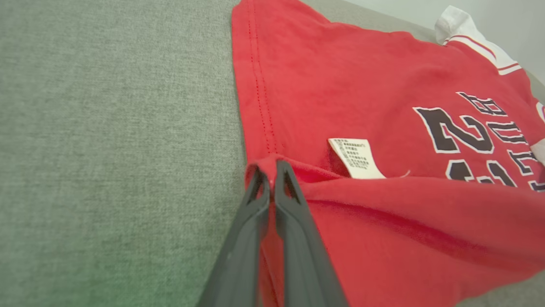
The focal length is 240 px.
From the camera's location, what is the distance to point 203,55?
138 millimetres

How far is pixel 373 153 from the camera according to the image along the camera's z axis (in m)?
0.147

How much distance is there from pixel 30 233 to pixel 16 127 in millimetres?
45

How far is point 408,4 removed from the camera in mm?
464

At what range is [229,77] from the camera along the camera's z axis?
5.37 inches

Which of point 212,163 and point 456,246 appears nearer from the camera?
point 212,163

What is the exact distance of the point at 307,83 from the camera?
15.7 cm

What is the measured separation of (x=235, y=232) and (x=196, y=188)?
0.040 meters

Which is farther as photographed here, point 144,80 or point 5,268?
point 144,80

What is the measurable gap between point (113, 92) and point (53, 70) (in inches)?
1.17

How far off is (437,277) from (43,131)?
194mm

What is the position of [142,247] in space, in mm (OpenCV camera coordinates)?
(-48, 35, 86)

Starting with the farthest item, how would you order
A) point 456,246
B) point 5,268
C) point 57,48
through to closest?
point 456,246
point 57,48
point 5,268

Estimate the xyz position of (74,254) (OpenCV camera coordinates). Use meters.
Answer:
(-0.069, 0.035, 0.079)

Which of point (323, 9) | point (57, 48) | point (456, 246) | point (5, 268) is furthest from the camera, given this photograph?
point (323, 9)

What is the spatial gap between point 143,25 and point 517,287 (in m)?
0.285

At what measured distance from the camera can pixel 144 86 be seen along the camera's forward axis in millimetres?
115

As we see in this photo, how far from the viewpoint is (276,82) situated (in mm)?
145

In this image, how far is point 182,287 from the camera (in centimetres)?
8.6

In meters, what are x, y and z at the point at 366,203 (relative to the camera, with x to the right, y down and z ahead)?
(0.046, 0.025, 0.119)

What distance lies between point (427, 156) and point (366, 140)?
51mm

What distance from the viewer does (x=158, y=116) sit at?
0.362ft

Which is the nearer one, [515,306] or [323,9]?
[515,306]
